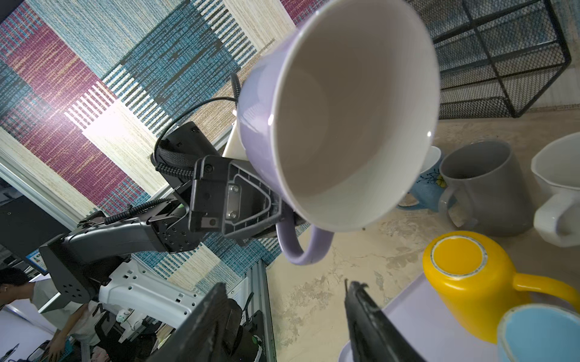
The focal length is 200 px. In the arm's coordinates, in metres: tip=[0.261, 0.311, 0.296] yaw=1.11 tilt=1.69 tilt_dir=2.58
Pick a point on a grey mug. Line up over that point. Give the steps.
Grey mug: pixel (484, 190)
Going straight down, the gripper lands: below the image
Offset right in the image ≈ 0.194 m
Offset up in the image ≈ 0.173 m
Image right, in the arm's axes = (cos(yaw), sin(yaw)) = (cos(1.11), sin(1.11)) = (0.445, 0.896)
Image up, in the arm's axes = (-sin(yaw), cos(yaw)) = (-0.896, 0.445)
Move = offset right × image right + offset up × image up = 0.194 × (0.445, 0.896) + 0.173 × (-0.896, 0.445) = (-0.069, 0.251) m
Target = tip + move = (0.261, 0.311) + (-0.069, 0.251) = (0.192, 0.562) m
Length of the move = √((-0.069)² + 0.251²) = 0.260 m
Lined up already (within 0.02 m)? 0.260 ≥ 0.02, so no
